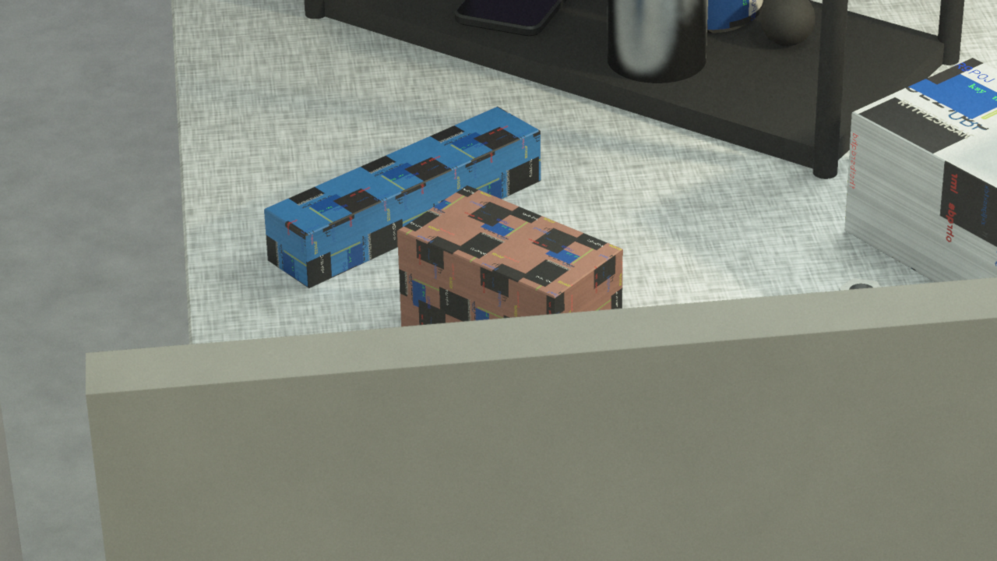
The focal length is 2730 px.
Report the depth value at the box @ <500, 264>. 1.64 m
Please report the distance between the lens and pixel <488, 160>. 1.83 m
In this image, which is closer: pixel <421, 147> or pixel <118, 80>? Pixel <421, 147>
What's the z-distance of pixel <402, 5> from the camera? 2.06 m
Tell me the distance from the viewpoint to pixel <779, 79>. 1.96 m
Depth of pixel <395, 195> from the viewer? 1.79 m
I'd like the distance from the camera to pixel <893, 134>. 1.74 m
